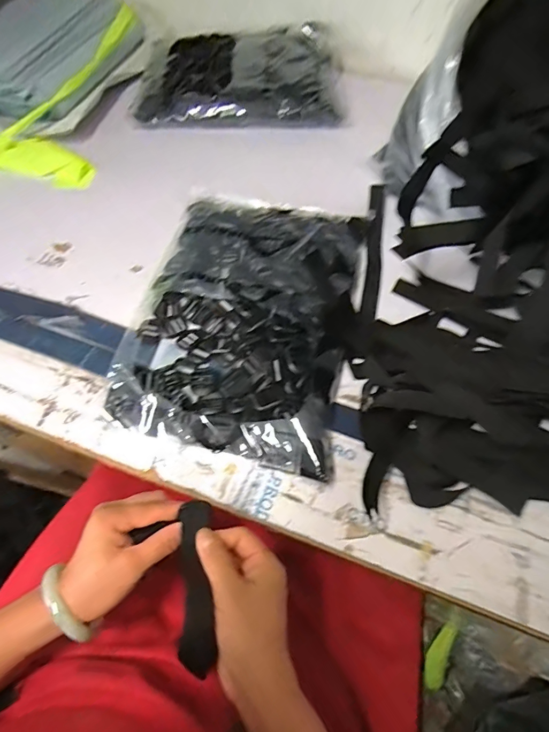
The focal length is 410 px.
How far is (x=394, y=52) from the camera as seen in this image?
0.771 metres

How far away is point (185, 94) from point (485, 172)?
544mm

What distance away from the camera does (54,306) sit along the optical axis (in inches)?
22.63

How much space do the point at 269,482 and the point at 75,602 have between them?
0.207m

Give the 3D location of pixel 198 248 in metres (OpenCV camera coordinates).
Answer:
(-0.107, -0.165, 0.577)

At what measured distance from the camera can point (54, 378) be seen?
52.2 centimetres

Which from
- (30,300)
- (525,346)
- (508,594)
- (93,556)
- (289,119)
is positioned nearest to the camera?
(93,556)

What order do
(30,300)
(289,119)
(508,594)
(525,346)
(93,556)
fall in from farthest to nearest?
(289,119) > (30,300) > (525,346) > (508,594) > (93,556)

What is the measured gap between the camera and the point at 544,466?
1.407 ft

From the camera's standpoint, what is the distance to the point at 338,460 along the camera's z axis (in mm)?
464

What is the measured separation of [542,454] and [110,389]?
48.8 centimetres

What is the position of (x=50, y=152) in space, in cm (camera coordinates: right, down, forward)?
(-39.2, -37.4, 71.9)

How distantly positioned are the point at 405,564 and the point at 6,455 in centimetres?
120.9

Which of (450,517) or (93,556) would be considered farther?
(450,517)

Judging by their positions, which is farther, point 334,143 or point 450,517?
point 334,143

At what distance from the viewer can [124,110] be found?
2.654ft

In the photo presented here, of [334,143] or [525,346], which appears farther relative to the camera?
[334,143]

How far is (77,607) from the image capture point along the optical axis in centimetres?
33.2

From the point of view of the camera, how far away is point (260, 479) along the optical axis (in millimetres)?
455

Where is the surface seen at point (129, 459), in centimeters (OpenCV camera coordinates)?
(-16.5, 10.7, 46.8)

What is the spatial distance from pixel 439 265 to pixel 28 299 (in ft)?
1.945

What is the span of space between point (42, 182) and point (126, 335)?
417 millimetres

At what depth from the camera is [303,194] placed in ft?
2.819
